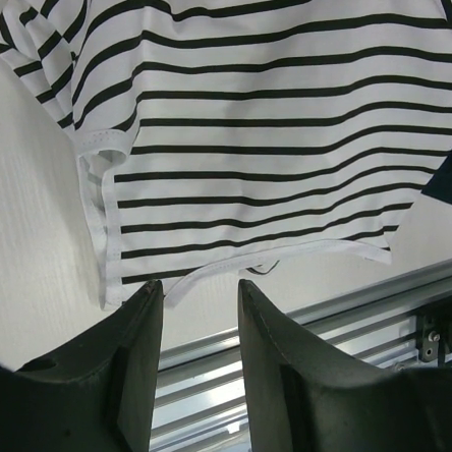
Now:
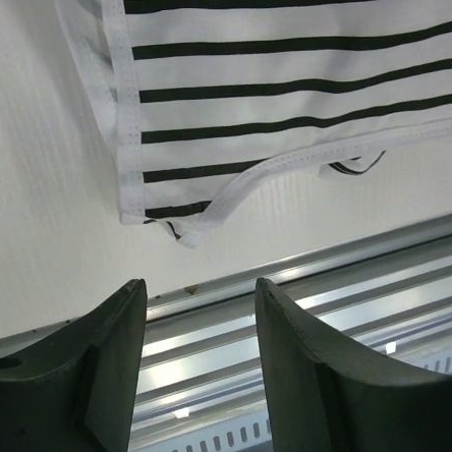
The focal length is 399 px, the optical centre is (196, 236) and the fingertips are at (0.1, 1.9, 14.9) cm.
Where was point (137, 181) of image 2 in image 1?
[117, 283]
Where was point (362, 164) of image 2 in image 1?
[265, 268]
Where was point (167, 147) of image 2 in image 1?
[137, 260]
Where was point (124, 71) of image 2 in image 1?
[112, 216]
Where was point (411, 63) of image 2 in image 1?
[286, 212]
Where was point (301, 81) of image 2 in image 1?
[221, 220]
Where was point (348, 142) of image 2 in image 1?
[254, 255]
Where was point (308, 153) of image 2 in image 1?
[229, 262]
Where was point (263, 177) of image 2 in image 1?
[200, 278]
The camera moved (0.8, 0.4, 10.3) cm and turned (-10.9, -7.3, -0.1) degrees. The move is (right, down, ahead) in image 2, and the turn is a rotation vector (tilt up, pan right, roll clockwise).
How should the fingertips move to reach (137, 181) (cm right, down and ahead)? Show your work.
In image 1: (117, 283)
Lens distortion: small
Without the rotation = (117, 283) rotated by (10.9, 7.3, 0.1) degrees = (169, 206)
Shift in x = 169 - 137 = 32 px
Pixels from centre = 169 - 196 = -27 px
Depth = (focal length * move right - pixels from centre * move ahead) / shift = (399 * 0.8 - (-27) * 10.3) / 32 = (319.2 - (-278.1)) / 32 = 597.3 / 32 = 18.7 cm
Right of the camera = (x - centre x) * depth / focal length = (137 - 196) * 18.7 / 399 = -2.8 cm
Down from the camera = (y - centre y) * depth / focal length = (181 - 236) * 18.7 / 399 = -2.6 cm
Offset = (right, down, depth) - fingertips = (-2.8, -2.6, 18.7) - (0.1, 1.9, 14.9) = (-2.9, -4.5, 3.8) cm
Between the fingers? no
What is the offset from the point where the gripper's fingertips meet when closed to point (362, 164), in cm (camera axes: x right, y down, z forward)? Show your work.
In image 1: (265, 268)
Lens distortion: small
Without the rotation = (265, 268) rotated by (10.9, 7.3, 0.1) degrees = (319, 192)
Shift in x = 319 - 362 = -43 px
Pixels from centre = 319 - 196 = 123 px
Depth = (focal length * move right - pixels from centre * move ahead) / shift = (399 * 0.8 - 123 * 10.3) / (-43) = (319.2 - 1266.9) / (-43) = -947.7 / (-43) = 22.0 cm
Right of the camera = (x - centre x) * depth / focal length = (362 - 196) * 22.0 / 399 = 9.2 cm
Down from the camera = (y - centre y) * depth / focal length = (164 - 236) * 22.0 / 399 = -4.0 cm
Offset = (right, down, depth) - fingertips = (9.2, -4.0, 22.0) - (0.1, 1.9, 14.9) = (9.1, -5.9, 7.1) cm
Between the fingers? no
